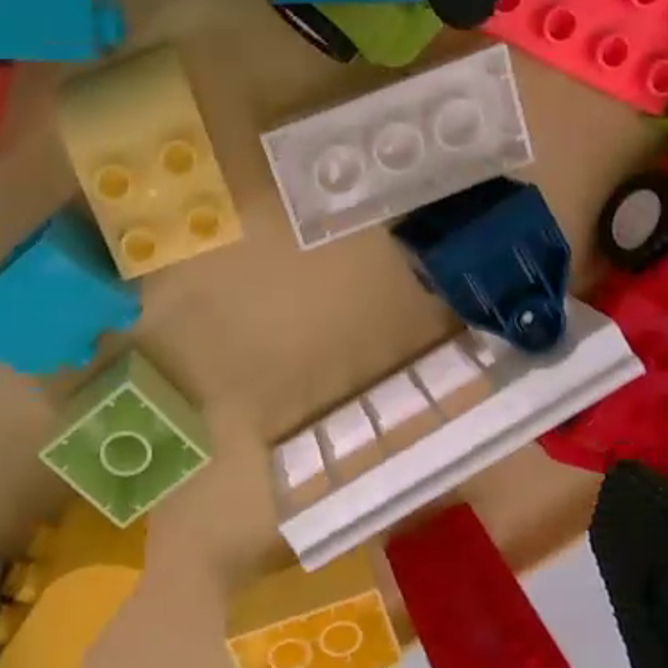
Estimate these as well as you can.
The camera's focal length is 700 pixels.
Seen from the gripper's frame, the fingertips reach the pale yellow block seen at (149, 156) by moving 0.03 m to the left, 0.02 m up and 0.09 m forward.
In the pointing direction, the distance still to close between the jaws and the light green block seen at (127, 440) is 0.08 m.
To reach the light green block seen at (127, 440), the hand has to go left.
